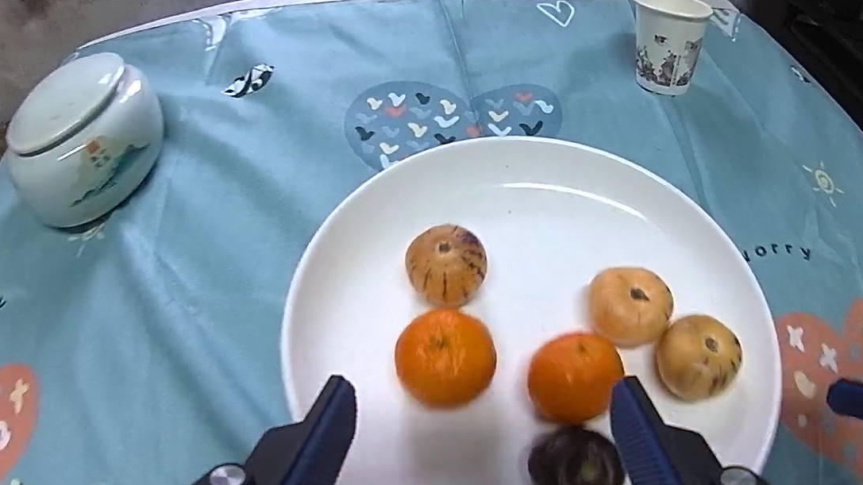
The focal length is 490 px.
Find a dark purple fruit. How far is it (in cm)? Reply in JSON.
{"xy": [578, 468], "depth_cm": 19.1}
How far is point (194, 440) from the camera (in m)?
0.203
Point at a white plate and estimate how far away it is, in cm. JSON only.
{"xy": [537, 167], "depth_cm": 30.4}
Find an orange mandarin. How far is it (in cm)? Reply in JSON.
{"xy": [445, 358], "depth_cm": 20.4}
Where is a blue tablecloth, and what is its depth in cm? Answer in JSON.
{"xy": [180, 309], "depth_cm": 24.0}
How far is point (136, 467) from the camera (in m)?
0.188
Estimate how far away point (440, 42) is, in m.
0.414
